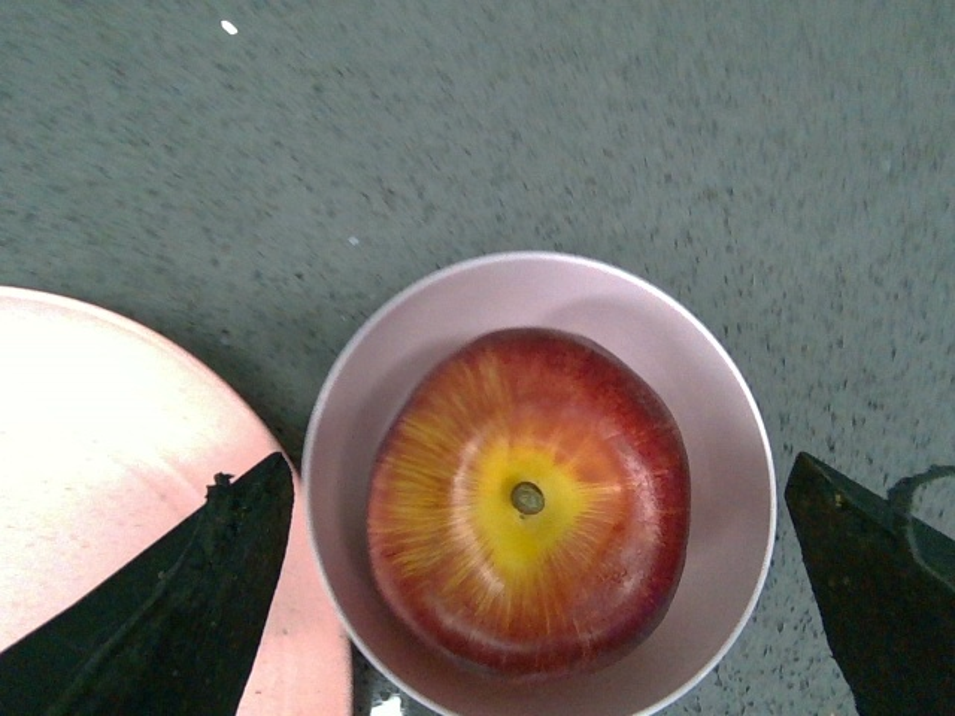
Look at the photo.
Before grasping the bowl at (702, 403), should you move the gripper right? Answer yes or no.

Yes

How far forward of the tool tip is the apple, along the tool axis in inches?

0.5 inches

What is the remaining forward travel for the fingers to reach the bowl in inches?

2.2 inches

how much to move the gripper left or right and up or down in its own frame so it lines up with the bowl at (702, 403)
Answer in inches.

Right by 2.0 inches; down by 0.9 inches

